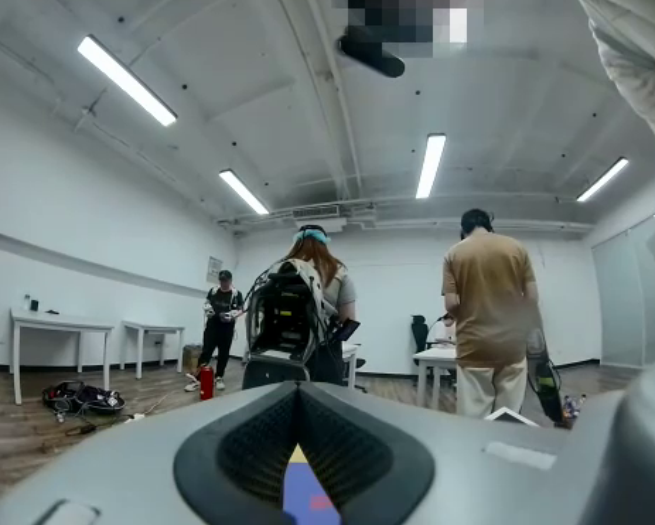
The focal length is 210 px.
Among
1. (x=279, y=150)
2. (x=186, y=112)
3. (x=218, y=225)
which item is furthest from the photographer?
(x=218, y=225)

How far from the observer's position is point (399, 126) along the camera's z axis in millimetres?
5672

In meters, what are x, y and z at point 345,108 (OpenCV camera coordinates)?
(0.565, -4.067, 5.173)

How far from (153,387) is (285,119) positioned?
808.4 cm

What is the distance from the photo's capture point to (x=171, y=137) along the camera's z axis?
5139 mm

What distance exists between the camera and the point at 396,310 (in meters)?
8.365

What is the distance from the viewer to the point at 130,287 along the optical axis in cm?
519.7

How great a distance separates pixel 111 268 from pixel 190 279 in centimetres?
312.6

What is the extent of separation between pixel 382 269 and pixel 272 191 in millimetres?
5430

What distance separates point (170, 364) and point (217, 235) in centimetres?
591.9

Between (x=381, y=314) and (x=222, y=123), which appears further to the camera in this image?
(x=381, y=314)

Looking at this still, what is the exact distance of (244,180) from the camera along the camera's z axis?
7338 millimetres

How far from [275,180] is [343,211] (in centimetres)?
299.9

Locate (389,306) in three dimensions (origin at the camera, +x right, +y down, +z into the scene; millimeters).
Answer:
(2520, 1722, 8449)

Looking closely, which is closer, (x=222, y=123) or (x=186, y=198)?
(x=222, y=123)

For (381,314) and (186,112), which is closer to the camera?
(186,112)

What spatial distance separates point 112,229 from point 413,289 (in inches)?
430.60

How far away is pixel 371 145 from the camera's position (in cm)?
631.6

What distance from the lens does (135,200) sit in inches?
216.22

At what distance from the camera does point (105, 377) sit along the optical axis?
286.2cm

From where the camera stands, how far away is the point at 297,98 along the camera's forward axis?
15.593 ft

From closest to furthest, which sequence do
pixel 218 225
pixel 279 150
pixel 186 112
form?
pixel 186 112 < pixel 279 150 < pixel 218 225

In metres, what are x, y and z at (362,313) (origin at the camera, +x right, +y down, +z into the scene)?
(1.449, 2.030, 8.495)
